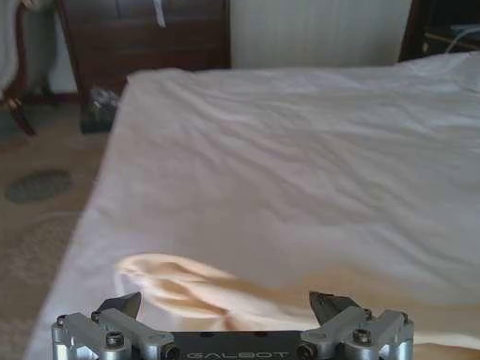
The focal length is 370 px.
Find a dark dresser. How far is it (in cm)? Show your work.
Pixel: (116, 38)
Endpoints: (68, 47), (228, 6)
Size in pixels = √((228 - 68)² + (47 - 6)²) = 165 px
Physical size ≈ 115.4 cm
Distance = focal length × physical size / size in pixels = 370 × 115.4 / 165 = 258.8 cm
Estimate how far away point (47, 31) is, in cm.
268.0
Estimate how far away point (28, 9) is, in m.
2.218
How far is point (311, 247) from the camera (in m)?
0.518
